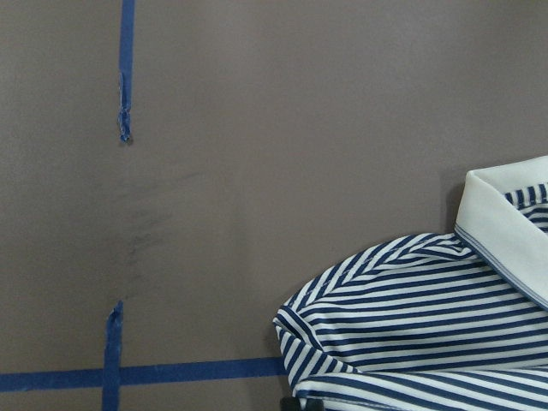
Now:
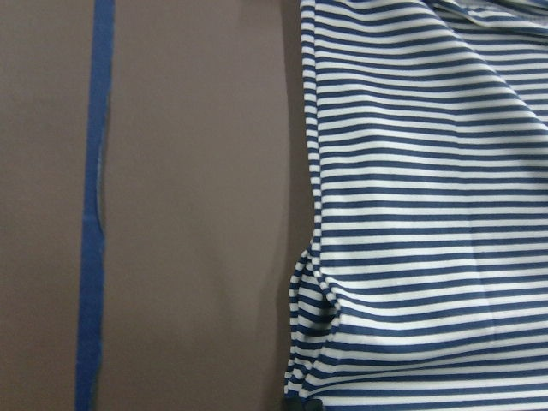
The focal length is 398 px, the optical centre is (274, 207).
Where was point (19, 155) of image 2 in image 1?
out of view
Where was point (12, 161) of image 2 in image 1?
out of view
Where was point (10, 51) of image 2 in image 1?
out of view
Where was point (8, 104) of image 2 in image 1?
out of view
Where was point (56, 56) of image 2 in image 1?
out of view
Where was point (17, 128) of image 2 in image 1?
out of view
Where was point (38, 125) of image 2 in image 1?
out of view
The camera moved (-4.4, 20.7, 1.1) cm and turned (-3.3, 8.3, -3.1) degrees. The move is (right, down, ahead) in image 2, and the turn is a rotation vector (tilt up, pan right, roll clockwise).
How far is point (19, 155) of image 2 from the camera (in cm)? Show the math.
In image 1: out of view, so can't triangulate
Estimated depth ≈ 18.2 cm
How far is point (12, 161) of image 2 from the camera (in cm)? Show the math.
In image 1: out of view, so can't triangulate
Estimated depth ≈ 18.1 cm
